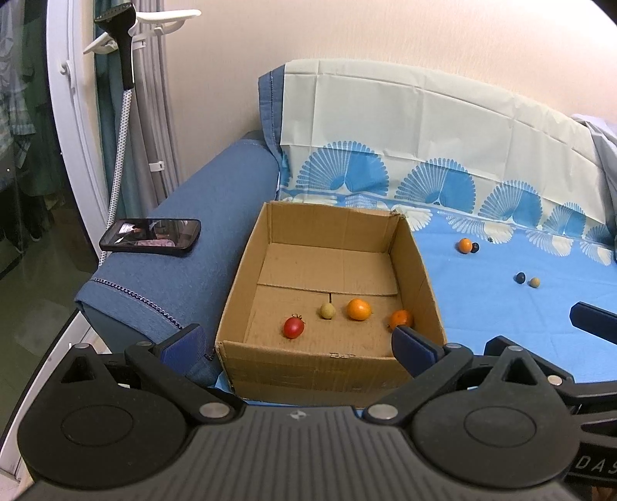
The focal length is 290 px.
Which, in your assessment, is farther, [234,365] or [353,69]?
[353,69]

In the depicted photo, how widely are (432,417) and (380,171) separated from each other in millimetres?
817

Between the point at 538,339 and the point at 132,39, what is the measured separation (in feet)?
4.051

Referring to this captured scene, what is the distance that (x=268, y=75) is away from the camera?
2.327ft

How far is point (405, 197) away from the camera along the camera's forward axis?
815mm

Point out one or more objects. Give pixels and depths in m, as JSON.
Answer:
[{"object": "red tomato", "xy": [294, 327], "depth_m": 0.430}, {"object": "cardboard box", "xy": [328, 362], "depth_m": 0.309}, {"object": "tan fruit", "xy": [533, 282], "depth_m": 0.555}, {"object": "orange fruit", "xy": [465, 245], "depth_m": 0.653}, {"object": "pale green fruit", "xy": [327, 310], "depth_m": 0.469}, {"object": "black phone", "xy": [150, 237], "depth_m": 0.388}]

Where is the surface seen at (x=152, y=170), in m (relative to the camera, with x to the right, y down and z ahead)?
(-0.482, -0.284, 0.813)

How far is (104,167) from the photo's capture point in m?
0.791

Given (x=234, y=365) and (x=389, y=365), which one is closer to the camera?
(x=389, y=365)

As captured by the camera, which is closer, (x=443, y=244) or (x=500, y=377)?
(x=500, y=377)

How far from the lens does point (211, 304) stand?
0.401 meters

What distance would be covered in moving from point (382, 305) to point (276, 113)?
61.2cm

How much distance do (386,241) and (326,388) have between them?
0.359 meters

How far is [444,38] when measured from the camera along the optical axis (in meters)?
0.647

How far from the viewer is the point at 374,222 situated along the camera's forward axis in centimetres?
57.0

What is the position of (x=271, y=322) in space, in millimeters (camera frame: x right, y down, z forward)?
(-48, 107, 464)

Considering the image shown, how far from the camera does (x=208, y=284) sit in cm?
40.2

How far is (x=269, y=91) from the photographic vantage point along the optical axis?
730 mm
